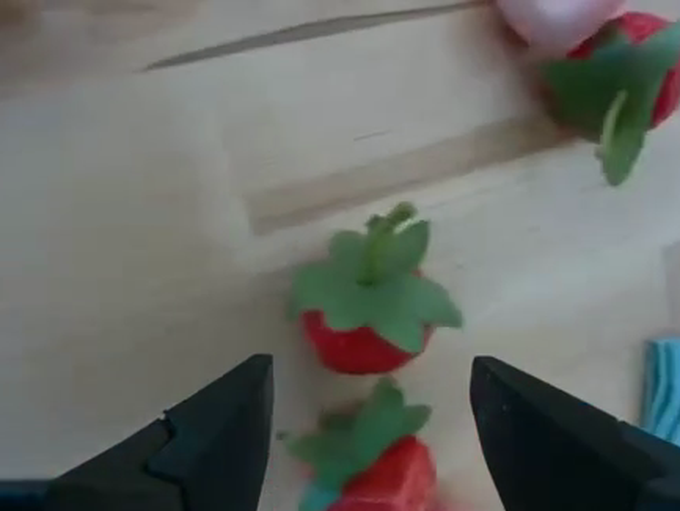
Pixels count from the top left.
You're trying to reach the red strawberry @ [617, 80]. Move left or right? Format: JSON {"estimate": "right"}
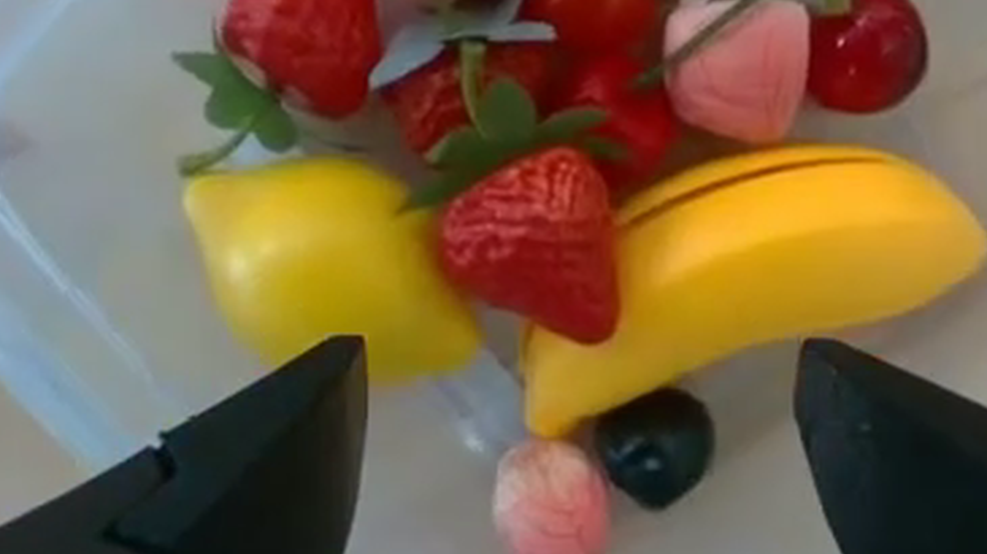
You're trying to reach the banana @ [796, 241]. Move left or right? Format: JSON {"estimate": "right"}
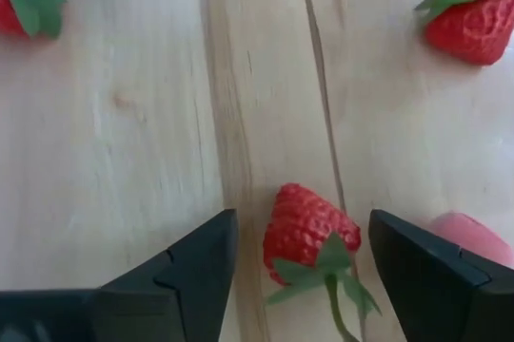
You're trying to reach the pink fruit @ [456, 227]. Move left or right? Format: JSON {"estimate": "right"}
